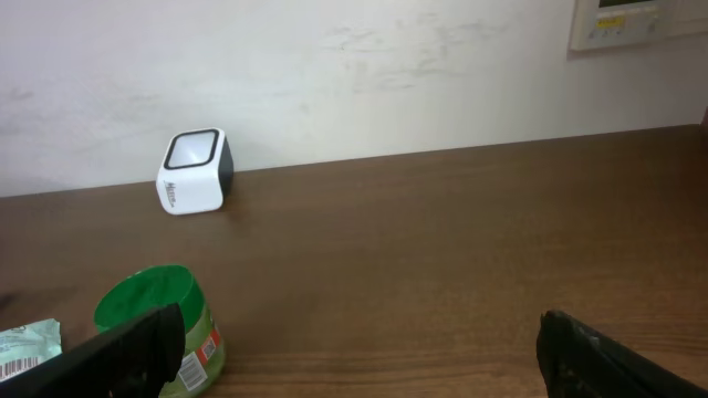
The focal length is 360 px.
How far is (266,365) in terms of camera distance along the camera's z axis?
28.8cm

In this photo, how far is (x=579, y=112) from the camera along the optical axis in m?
0.59

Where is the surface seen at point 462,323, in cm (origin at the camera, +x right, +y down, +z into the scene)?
(9.5, 10.6, 30.1)

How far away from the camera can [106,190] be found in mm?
642

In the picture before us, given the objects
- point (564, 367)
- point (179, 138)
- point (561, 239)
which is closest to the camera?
point (564, 367)

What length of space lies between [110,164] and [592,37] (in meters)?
0.82

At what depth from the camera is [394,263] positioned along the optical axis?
379 mm

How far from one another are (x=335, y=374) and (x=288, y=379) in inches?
1.45

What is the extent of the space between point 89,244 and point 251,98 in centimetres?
31.4

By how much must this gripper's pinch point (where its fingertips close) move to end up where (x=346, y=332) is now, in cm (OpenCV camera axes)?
(-0.3, 8.1, 21.2)

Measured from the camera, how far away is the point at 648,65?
1.823ft

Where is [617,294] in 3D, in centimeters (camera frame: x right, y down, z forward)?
(23.2, 8.4, 30.9)

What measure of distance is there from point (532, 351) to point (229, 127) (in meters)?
0.54

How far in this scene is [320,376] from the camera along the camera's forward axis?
27.4 cm

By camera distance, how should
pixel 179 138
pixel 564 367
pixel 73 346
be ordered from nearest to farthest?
pixel 564 367 → pixel 73 346 → pixel 179 138

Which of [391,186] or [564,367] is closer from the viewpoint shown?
[564,367]

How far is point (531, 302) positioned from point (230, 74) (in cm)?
51.5

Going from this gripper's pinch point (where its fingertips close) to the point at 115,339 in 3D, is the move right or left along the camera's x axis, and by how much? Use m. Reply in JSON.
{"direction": "left", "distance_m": 0.047}

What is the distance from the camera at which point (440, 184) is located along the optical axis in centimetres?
52.0

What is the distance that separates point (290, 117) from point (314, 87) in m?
0.07

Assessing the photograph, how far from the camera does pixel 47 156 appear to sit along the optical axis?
0.64 metres

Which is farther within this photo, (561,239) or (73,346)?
(561,239)

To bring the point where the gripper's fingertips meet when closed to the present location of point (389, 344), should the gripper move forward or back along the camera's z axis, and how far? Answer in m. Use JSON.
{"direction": "forward", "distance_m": 0.197}

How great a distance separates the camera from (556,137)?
0.61 meters

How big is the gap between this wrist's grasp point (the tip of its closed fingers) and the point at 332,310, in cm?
24.8

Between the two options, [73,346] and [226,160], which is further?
[226,160]

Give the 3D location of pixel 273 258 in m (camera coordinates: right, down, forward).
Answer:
(-0.088, 0.069, 0.411)
